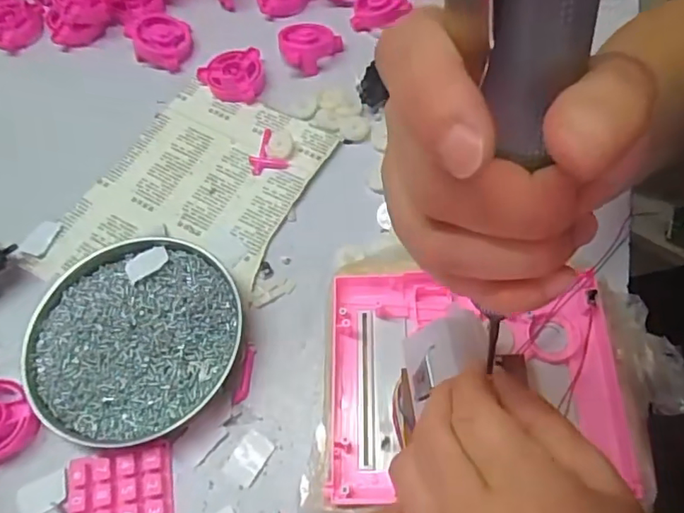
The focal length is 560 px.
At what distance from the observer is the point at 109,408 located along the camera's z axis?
1.163 ft

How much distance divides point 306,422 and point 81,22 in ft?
1.314

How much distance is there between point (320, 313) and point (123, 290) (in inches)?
5.21

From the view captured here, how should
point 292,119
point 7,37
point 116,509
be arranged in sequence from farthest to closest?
point 7,37, point 292,119, point 116,509

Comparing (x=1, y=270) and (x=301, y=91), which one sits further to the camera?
(x=301, y=91)

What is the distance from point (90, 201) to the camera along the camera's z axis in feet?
1.436

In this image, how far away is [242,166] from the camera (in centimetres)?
44.3

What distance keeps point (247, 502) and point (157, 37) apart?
1.259 ft

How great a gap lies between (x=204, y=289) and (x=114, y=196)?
0.123 meters

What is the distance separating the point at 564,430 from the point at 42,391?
30.4 centimetres

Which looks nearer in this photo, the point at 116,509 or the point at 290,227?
the point at 116,509

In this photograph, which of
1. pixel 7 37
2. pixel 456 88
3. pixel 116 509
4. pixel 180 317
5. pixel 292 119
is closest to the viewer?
pixel 456 88

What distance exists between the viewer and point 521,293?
0.535 feet

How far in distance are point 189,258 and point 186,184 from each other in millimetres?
80

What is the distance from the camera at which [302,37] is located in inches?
18.79

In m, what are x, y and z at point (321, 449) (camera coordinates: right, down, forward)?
(-0.012, 0.110, 0.317)

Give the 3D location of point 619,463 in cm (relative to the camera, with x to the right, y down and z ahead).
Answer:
(15.0, 11.2, 29.4)

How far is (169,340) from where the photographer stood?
14.64 inches

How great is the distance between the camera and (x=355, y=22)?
0.502 m

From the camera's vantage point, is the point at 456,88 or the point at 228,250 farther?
the point at 228,250

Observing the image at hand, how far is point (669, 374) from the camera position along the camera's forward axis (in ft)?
1.071

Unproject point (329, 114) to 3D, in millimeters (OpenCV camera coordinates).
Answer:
(-10, -116, 457)

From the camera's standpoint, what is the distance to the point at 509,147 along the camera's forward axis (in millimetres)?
145
